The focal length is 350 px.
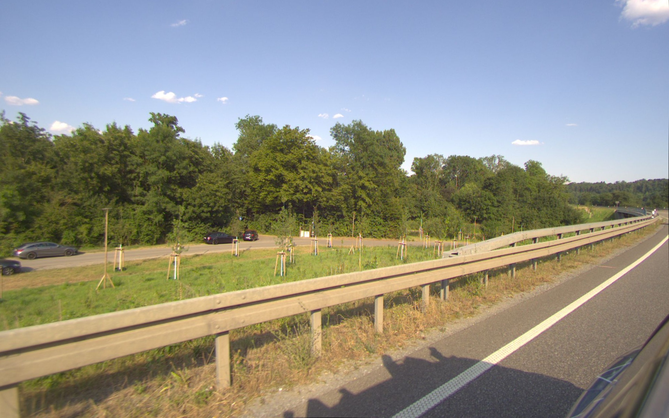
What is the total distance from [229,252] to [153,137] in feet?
52.1

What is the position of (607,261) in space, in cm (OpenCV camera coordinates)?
(765, 149, 953)

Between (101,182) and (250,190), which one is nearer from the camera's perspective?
(101,182)

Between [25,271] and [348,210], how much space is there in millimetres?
41431

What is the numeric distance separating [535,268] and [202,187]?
41640 mm

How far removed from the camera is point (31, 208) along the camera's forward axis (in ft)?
111

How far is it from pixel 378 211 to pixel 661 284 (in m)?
51.7

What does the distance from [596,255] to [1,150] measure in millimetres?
54837

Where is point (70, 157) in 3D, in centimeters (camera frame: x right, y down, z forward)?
(-2727, -482, 3630)

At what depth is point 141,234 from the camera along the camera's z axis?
1578 inches

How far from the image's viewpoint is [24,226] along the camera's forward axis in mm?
32830

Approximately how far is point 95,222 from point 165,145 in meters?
11.8

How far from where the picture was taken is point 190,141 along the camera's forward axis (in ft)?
156

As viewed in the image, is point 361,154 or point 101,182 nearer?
point 101,182

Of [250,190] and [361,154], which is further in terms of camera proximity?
[250,190]

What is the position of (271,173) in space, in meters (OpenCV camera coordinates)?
(-8.81, -4.61, 52.20)

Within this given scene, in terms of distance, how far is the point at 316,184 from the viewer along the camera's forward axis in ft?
173

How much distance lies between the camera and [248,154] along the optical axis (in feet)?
195

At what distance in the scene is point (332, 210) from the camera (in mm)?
56064

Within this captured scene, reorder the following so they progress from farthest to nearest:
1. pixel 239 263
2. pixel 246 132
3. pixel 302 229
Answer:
pixel 246 132, pixel 302 229, pixel 239 263

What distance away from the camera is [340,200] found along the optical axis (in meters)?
53.4

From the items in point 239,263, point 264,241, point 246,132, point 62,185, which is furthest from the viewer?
point 246,132

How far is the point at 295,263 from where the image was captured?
95.4 ft
